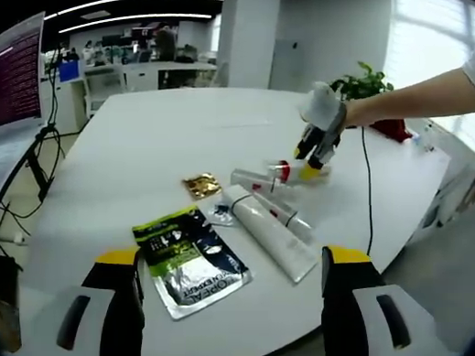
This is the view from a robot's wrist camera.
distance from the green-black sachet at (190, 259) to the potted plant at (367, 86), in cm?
About 109cm
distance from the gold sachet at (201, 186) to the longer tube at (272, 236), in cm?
About 17cm
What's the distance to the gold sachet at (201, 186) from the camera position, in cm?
About 37cm
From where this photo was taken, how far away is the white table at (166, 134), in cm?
About 55cm
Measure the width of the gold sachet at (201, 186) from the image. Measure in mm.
About 63mm
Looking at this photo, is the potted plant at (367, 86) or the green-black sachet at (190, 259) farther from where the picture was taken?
The potted plant
